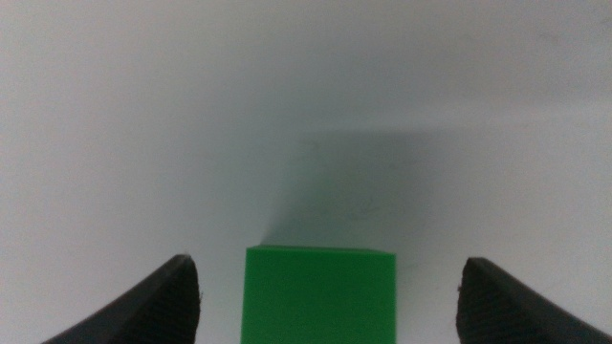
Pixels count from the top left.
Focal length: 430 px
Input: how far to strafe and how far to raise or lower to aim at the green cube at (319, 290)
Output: Left by 0.2cm and down by 1.5cm
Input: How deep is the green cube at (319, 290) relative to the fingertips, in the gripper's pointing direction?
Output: 1.9cm
